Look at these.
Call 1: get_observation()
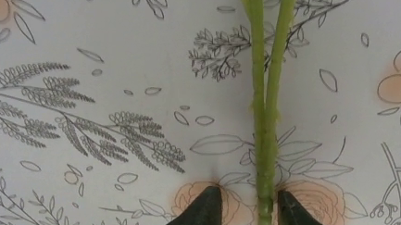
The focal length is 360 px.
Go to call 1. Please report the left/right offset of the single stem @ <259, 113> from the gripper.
Right 0.4cm
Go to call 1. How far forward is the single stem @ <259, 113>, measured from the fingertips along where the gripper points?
1.5cm
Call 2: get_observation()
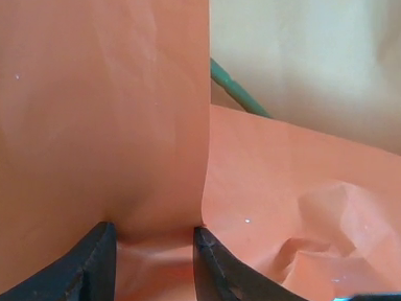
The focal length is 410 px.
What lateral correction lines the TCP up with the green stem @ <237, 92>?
Right 3.3cm
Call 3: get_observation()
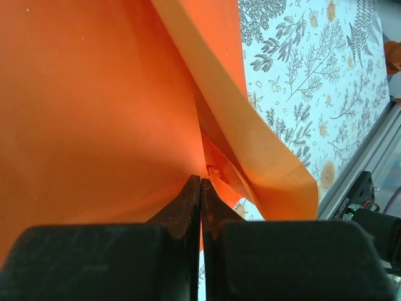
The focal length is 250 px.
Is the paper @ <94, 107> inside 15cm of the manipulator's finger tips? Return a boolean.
True
